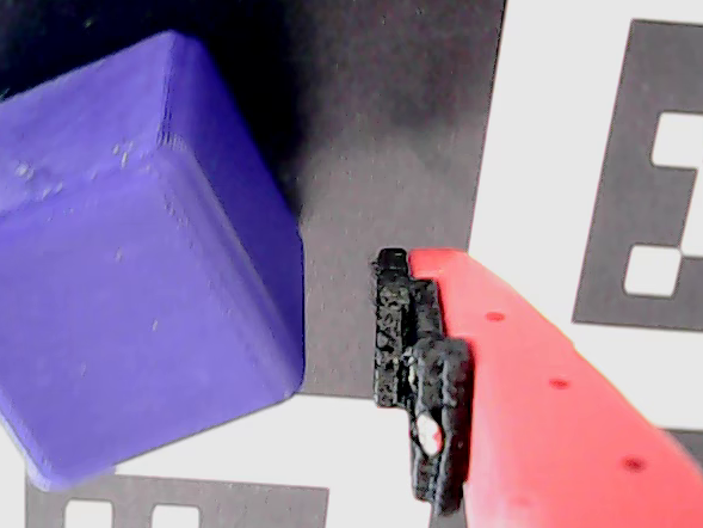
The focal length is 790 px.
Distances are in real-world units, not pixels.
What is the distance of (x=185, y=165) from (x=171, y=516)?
0.081 m

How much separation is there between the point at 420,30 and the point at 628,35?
0.027 m

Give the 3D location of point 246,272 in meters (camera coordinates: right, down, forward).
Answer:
(-0.011, 0.001, 0.079)

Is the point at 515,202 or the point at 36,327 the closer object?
the point at 36,327

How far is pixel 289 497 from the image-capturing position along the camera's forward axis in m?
0.131

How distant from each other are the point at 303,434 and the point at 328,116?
0.171 ft

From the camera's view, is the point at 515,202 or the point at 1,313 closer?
the point at 1,313

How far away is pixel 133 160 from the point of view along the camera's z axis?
0.073 meters

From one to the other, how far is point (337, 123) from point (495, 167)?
2.2 cm

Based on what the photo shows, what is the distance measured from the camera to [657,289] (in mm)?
112

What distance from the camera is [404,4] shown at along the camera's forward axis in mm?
96

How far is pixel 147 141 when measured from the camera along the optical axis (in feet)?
0.244

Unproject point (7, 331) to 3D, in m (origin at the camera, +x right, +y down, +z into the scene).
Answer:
(-0.034, 0.007, 0.077)

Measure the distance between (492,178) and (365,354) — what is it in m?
0.034

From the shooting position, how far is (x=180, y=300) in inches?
3.04

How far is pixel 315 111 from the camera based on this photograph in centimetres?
10.3

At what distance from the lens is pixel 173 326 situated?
7.8 cm

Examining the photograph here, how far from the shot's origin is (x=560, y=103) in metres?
0.101

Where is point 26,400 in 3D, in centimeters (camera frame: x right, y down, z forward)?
(-3.4, 1.4, 8.0)

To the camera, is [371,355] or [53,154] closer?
[53,154]

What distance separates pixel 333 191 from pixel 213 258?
0.034 m
